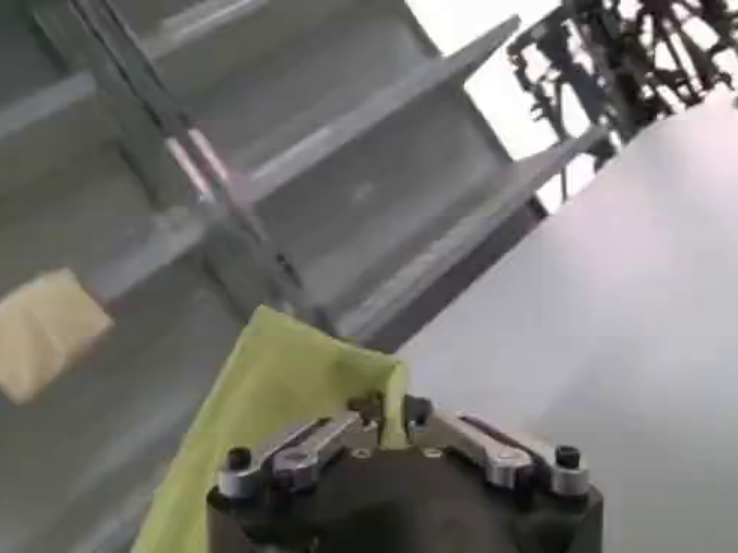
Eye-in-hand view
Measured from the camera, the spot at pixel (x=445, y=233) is 1298 millimetres away.
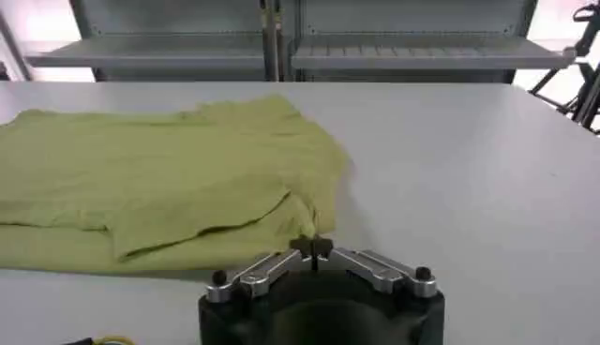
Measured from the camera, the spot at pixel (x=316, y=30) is 868 millimetres away.
